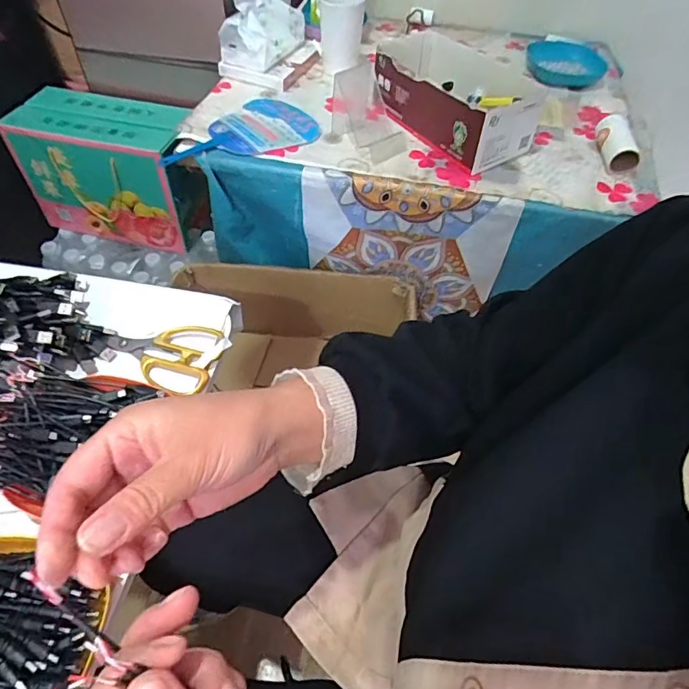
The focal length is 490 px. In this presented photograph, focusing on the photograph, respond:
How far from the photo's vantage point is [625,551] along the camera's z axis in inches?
8.48

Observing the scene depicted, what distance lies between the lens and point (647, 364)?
0.761 ft

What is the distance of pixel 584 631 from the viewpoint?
21.8cm

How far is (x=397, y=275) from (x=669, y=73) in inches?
37.78

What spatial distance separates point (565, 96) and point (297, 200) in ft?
1.747

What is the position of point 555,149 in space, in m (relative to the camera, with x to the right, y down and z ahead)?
(0.330, -0.308, 0.764)

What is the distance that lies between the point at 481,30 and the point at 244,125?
25.75 inches

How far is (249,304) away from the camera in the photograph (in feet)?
3.071

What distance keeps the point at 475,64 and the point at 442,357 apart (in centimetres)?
72.9

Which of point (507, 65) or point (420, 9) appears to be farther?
point (420, 9)

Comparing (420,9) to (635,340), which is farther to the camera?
(420,9)

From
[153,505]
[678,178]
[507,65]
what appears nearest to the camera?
[153,505]

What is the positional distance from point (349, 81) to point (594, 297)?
63.0 centimetres

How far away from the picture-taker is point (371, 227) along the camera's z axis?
0.760 meters

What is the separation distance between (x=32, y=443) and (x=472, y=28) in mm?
1153

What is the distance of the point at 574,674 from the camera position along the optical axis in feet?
0.707

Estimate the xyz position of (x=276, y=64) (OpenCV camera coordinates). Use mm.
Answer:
(-120, -492, 841)

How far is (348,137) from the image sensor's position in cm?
75.3

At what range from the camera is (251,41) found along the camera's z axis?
807 millimetres

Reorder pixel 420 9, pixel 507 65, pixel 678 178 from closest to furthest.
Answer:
pixel 507 65 → pixel 420 9 → pixel 678 178

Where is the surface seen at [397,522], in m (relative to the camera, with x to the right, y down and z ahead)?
(0.052, 0.174, 0.483)

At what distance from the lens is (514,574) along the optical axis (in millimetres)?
251

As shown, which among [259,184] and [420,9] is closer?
[259,184]
